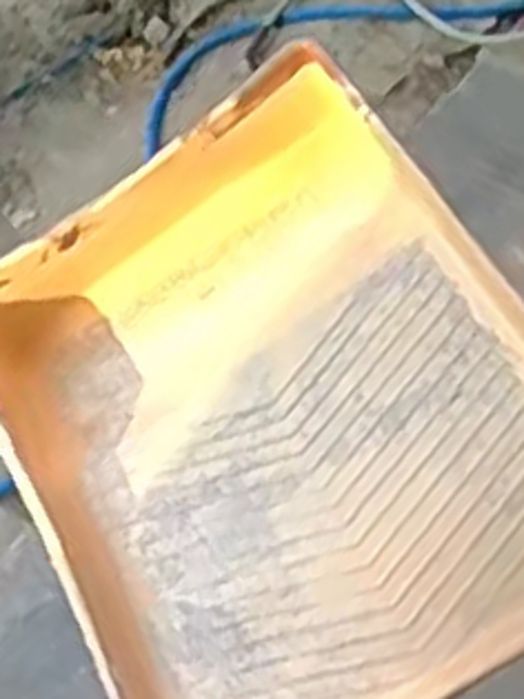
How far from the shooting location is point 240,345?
0.763 metres

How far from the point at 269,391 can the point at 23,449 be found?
138 millimetres

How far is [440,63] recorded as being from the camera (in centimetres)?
258.1

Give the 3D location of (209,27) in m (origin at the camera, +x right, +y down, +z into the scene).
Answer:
(-0.101, -0.625, 2.598)

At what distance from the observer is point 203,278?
0.809 metres

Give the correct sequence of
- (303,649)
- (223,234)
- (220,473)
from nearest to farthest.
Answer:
(303,649), (220,473), (223,234)

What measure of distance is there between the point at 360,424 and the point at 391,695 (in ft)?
0.464

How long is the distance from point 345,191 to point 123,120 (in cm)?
183.7

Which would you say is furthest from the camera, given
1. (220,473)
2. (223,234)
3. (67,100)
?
(67,100)

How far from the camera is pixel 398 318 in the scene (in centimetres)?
72.1

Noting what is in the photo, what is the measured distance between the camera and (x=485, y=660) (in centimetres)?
61.2

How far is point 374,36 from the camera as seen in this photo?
8.789ft

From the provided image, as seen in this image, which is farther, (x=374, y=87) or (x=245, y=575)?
(x=374, y=87)

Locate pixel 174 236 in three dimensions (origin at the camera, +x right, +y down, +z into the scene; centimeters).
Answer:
(-5.4, -7.0, 82.9)

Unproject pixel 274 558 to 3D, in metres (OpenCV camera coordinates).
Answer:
(0.006, 0.104, 0.684)

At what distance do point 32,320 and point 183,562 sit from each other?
0.727 ft

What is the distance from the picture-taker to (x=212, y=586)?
690mm

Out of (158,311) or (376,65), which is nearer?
(158,311)

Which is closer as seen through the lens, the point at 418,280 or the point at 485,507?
the point at 485,507

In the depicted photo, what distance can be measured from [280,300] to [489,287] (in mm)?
135

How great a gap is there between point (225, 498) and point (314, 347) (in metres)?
0.094

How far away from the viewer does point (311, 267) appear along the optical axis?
2.588 ft

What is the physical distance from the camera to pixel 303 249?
2.606ft
